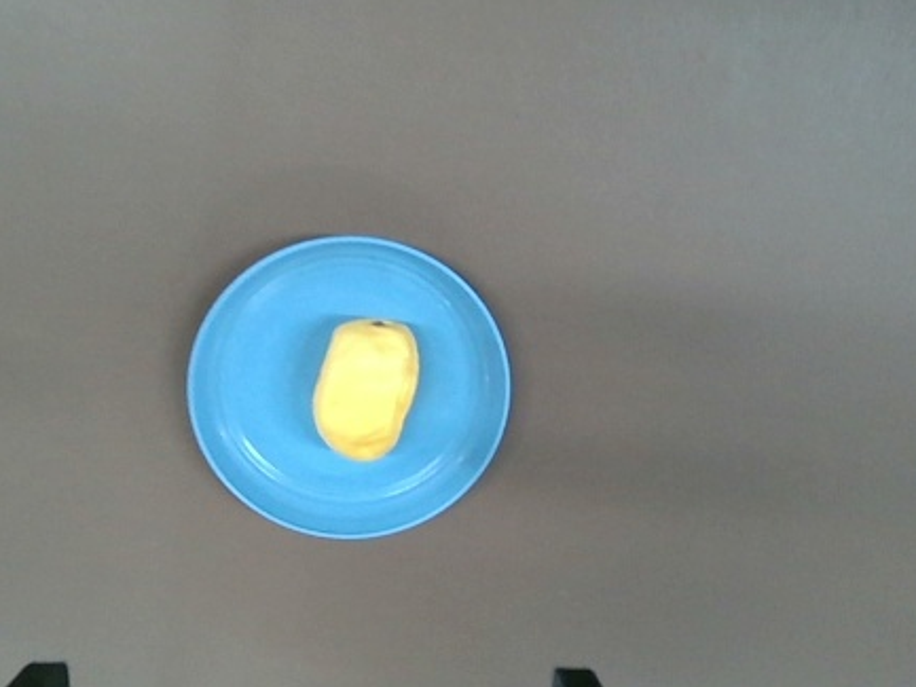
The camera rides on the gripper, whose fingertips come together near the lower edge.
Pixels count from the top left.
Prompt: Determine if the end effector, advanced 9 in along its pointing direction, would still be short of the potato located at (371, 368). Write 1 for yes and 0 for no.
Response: 1

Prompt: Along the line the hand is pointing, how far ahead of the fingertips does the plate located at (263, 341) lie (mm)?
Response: 351 mm

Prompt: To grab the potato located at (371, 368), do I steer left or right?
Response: right

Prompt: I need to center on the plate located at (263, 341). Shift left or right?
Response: left

